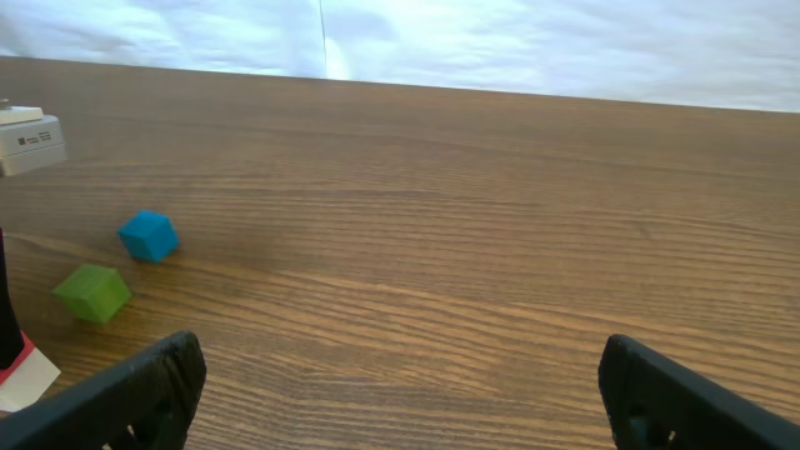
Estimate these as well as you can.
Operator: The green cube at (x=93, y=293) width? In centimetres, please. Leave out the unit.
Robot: 3.8
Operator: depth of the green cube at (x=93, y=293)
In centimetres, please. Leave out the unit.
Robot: 26.0
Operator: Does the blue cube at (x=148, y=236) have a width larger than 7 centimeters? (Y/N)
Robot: N
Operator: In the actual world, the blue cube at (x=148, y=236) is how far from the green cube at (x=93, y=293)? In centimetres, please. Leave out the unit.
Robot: 5.6
